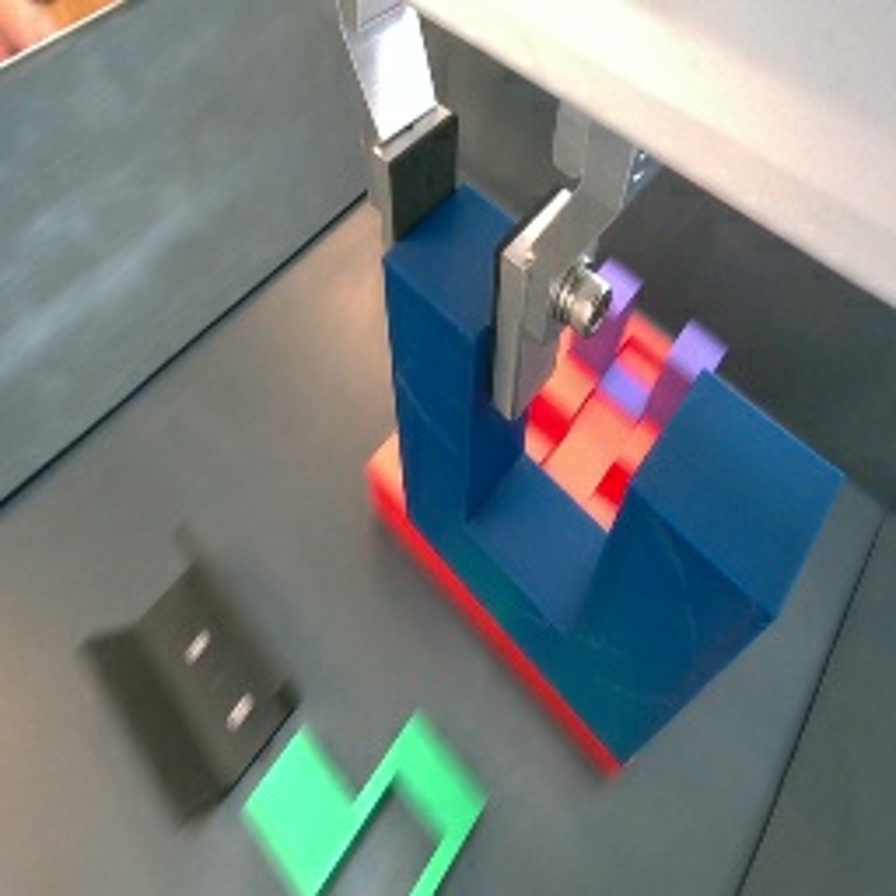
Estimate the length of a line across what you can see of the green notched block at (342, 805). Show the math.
Actual span ~ 14.4 cm
Edge pixels: (246, 805), (481, 805)
Apparent span = 481 - 246 = 235 px
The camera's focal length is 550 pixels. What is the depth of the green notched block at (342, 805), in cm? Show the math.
Depth = focal length * actual span / apparent span = 550 * 14.4 / 235 = 33.7 cm
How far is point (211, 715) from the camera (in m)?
0.374
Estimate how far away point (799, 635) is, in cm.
41.2
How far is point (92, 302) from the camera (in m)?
0.468
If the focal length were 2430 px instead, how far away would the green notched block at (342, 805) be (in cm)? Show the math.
Depth = focal length * actual span / apparent span = 2430 * 14.4 / 235 = 148.9 cm
